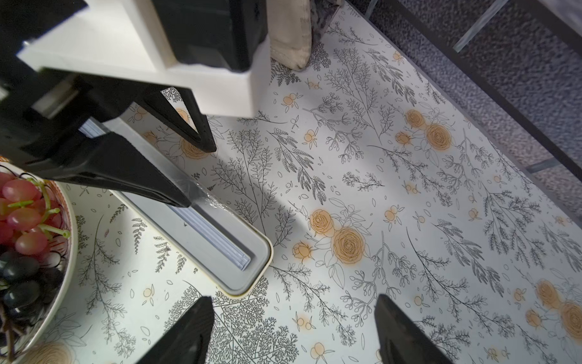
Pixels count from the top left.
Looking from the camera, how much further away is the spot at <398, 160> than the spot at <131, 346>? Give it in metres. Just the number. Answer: 0.095
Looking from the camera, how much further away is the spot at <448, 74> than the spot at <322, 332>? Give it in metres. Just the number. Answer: 0.119
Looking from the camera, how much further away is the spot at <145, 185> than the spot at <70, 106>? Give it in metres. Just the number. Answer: 0.033
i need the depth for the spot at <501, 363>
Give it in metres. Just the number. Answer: 0.237
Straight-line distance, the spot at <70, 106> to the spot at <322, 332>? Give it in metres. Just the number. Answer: 0.257
